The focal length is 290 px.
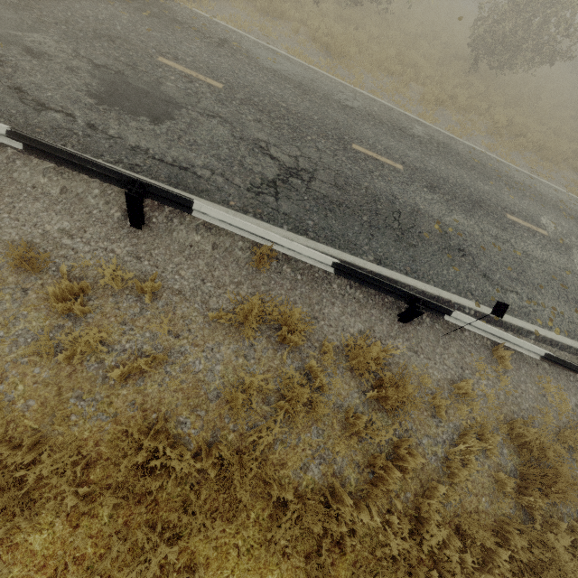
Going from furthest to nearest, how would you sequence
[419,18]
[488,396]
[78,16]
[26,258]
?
1. [419,18]
2. [78,16]
3. [488,396]
4. [26,258]

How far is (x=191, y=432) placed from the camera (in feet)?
12.0

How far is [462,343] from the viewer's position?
228 inches

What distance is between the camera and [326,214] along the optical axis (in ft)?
19.8

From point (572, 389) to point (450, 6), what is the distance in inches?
1117

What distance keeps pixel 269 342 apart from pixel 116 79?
6176mm

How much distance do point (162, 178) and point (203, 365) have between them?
11.2 feet

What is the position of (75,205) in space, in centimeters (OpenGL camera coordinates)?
(-338, 132, -457)

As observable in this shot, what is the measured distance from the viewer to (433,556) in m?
3.86

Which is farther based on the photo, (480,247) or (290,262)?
(480,247)

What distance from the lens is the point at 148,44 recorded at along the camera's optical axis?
681 centimetres

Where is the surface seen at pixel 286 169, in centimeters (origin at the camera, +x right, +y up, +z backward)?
(-5, 259, -627)

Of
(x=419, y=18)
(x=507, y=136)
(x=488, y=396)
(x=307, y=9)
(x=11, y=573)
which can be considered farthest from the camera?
(x=419, y=18)

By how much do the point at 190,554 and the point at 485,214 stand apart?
9.52m

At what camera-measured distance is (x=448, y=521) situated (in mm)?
4172

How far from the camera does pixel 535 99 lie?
51.6 feet

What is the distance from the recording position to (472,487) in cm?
434

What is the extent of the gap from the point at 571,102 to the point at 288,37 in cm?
2081

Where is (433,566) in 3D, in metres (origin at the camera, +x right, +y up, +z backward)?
(1.96, -3.75, -3.90)

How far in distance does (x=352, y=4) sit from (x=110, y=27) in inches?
484

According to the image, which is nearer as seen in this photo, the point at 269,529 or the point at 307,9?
the point at 269,529

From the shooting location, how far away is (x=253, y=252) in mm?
5199

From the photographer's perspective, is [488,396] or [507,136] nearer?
[488,396]
